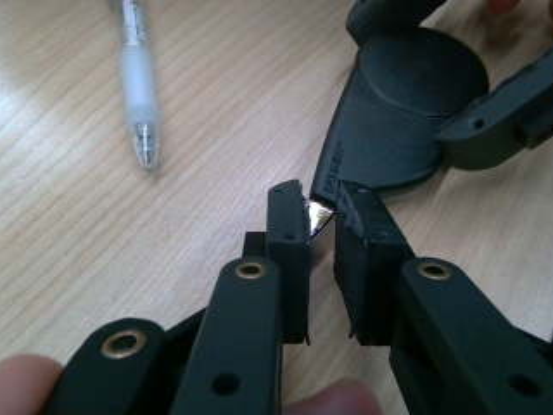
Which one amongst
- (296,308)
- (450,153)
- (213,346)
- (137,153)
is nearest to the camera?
(213,346)

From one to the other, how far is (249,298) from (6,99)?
0.444ft

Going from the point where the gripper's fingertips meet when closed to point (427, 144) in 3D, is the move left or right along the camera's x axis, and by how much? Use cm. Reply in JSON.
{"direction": "right", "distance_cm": 3.0}

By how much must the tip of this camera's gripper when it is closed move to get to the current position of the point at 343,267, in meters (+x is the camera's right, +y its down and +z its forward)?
(0.004, 0.008, -0.024)

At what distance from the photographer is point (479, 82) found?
0.368ft

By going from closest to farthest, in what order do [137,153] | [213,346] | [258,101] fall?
[213,346] → [137,153] → [258,101]

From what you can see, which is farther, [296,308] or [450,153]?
[450,153]

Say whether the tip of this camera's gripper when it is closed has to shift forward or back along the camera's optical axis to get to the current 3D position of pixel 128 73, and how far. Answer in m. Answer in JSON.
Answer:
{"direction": "forward", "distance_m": 0.022}

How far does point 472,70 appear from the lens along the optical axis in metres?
0.116

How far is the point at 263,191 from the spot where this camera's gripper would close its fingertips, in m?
0.023

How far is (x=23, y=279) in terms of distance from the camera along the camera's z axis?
0.107 m

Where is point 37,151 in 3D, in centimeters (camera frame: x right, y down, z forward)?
(-8.2, -1.9, 12.9)

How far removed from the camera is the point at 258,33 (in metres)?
0.162

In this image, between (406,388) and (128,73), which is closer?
(406,388)

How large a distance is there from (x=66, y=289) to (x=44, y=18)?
128 millimetres

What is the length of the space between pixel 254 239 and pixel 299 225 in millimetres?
15

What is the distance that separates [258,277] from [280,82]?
10.1cm

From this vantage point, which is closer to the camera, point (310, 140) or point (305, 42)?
point (310, 140)

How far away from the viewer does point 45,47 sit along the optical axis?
6.06 inches

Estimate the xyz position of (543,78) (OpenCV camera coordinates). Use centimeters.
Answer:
(6.7, -3.2, 9.2)

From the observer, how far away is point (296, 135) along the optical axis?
5.32 inches

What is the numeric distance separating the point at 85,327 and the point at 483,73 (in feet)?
0.453

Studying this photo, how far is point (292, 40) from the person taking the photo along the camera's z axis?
0.160 meters

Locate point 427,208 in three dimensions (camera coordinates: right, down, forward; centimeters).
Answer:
(5.0, 0.0, 12.2)

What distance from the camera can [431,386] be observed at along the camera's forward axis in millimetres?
63

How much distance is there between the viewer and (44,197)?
12.0cm

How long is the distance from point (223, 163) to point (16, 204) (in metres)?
0.067
